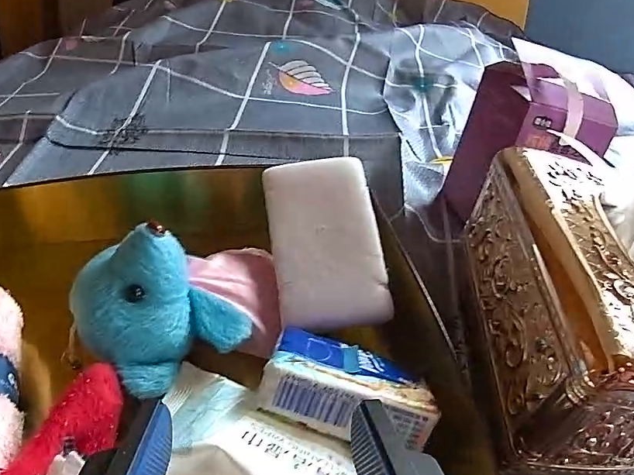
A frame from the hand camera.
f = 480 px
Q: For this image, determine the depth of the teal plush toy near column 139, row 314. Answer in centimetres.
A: 21.2 cm
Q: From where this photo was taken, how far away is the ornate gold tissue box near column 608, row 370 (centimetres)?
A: 13.9 cm
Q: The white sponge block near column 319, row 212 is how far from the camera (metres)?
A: 0.254 m
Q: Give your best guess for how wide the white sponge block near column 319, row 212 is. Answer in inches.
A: 2.2 in
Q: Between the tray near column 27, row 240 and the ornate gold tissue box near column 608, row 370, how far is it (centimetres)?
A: 33.6 cm
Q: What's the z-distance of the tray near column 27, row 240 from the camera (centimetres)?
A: 30.1 cm
